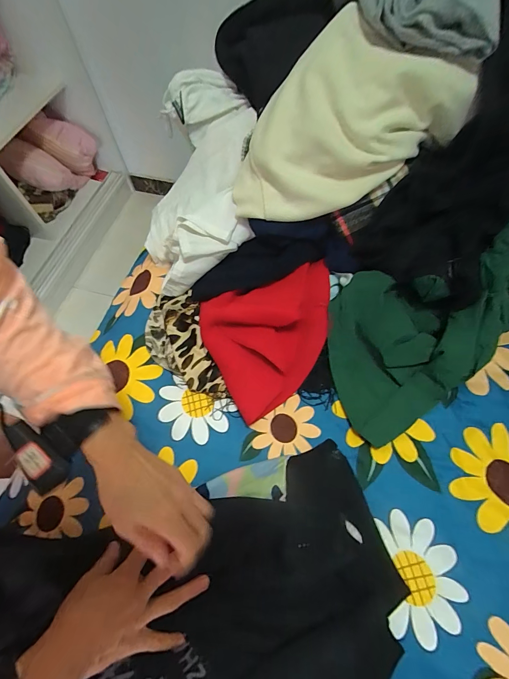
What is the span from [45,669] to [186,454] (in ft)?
0.800

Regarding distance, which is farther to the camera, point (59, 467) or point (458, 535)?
point (458, 535)

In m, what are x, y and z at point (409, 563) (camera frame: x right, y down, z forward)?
(0.198, 0.285, 0.408)

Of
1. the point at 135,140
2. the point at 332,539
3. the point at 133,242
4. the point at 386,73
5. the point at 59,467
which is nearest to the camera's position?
the point at 59,467

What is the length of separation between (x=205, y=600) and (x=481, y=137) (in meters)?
0.688

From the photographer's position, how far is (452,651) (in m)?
0.370

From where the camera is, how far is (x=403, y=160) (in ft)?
1.500

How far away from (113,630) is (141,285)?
1.727 ft

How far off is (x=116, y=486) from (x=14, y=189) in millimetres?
1277

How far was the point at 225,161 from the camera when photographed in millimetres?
551

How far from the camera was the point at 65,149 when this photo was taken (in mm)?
1352

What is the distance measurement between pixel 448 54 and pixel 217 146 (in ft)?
1.125

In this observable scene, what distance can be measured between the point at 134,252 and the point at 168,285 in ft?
3.981

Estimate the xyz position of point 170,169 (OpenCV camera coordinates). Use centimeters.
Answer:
(-37.1, -75.1, 141.1)

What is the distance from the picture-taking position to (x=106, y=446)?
0.311 meters

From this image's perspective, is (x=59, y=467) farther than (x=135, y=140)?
No

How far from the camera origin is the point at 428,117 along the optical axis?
1.437ft

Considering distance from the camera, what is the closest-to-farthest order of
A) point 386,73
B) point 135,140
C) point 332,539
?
point 332,539, point 386,73, point 135,140

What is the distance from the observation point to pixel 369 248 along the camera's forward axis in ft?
1.606

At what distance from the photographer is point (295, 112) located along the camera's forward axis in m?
0.443

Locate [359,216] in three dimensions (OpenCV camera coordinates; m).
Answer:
(0.162, -0.189, 0.494)

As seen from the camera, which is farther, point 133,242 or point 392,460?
point 133,242

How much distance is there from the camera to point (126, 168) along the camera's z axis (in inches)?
59.80
